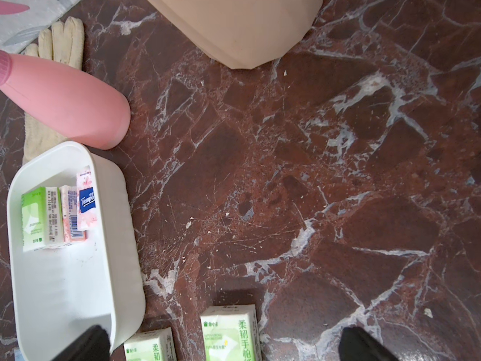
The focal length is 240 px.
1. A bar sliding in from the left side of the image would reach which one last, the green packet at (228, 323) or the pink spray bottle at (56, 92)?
the green packet
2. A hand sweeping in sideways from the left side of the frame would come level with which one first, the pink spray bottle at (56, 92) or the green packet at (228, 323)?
the pink spray bottle
